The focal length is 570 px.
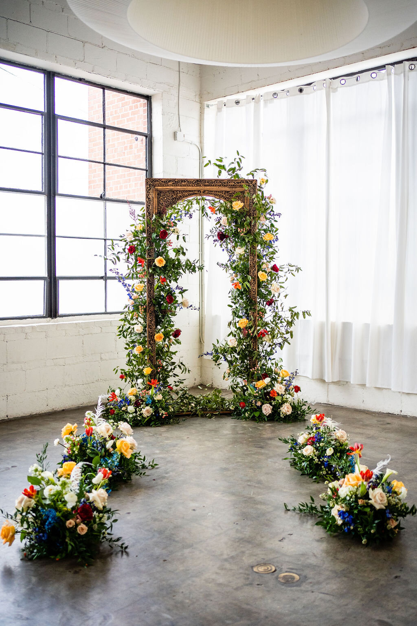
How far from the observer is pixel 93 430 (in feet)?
12.2

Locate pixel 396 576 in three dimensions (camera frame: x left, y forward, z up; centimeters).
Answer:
(-85, 260, -119)

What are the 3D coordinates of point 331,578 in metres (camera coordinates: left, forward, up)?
(-0.55, 2.59, -1.19)

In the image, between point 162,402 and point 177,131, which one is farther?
point 177,131

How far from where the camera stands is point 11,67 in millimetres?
5566

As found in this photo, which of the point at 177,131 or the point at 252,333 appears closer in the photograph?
the point at 252,333

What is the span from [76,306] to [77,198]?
1.16 meters

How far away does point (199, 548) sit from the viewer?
2895 millimetres

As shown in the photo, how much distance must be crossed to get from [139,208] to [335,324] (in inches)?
102

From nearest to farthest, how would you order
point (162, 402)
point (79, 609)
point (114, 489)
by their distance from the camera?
point (79, 609)
point (114, 489)
point (162, 402)

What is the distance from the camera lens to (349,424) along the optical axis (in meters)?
5.44

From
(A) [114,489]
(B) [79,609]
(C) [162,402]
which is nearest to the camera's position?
(B) [79,609]

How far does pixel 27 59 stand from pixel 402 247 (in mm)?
4064

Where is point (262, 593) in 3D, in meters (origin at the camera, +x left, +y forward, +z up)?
(-0.23, 2.46, -1.20)

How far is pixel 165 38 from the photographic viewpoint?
13.0ft

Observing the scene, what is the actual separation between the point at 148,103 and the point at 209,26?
3165mm

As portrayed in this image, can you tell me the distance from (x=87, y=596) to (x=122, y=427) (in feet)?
4.55

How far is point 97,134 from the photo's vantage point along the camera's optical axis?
6352 millimetres

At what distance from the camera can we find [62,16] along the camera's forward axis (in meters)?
5.73

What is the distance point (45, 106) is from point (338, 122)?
3057mm

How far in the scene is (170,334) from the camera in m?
5.74

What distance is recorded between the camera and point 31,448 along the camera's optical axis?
181 inches

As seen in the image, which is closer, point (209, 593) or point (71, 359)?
point (209, 593)
